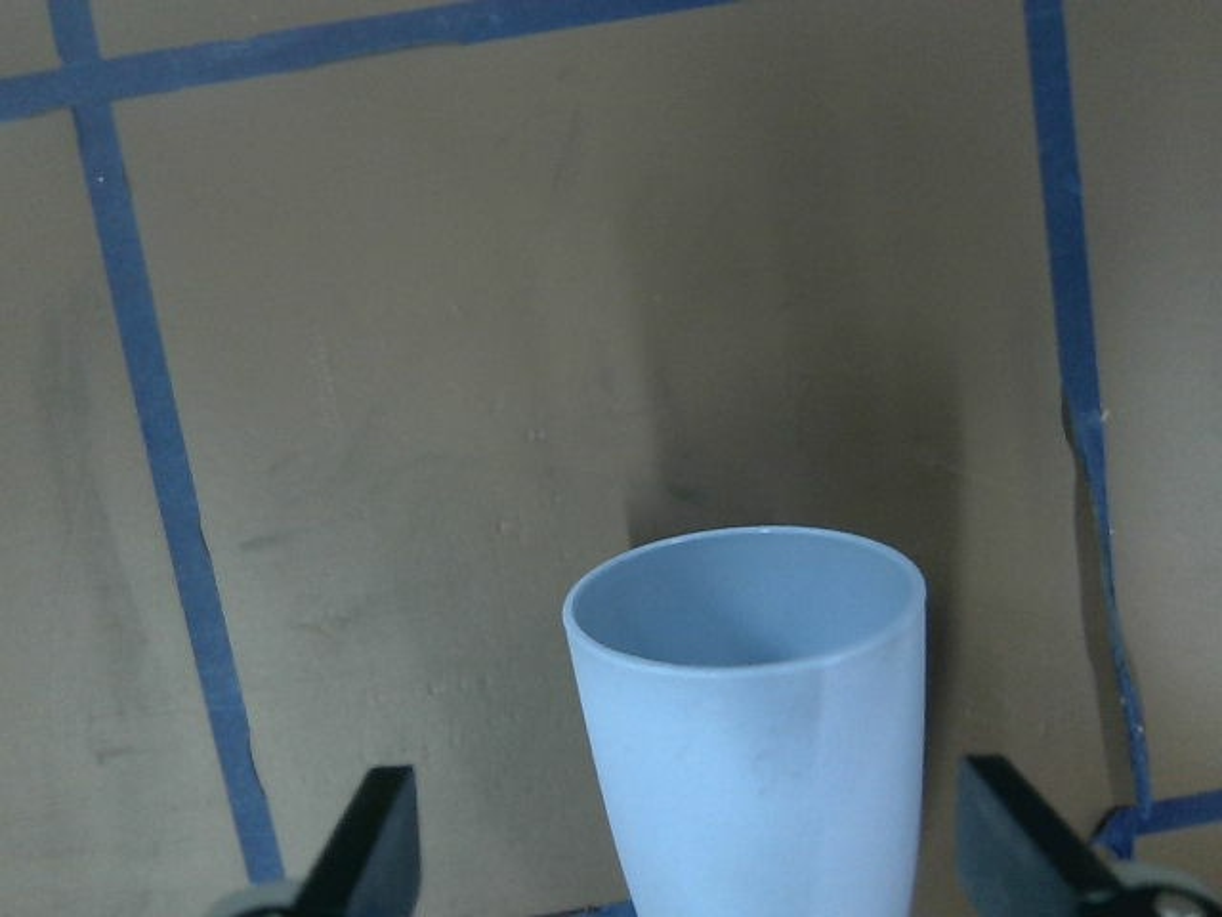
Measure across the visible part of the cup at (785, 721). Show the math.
Actual span ≈ 7.2 cm
Edges: (585, 721), (925, 721)
Span in pixels = 925 - 585 = 340 px
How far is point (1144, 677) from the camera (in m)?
0.245
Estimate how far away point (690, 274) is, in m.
0.225
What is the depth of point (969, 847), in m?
0.140
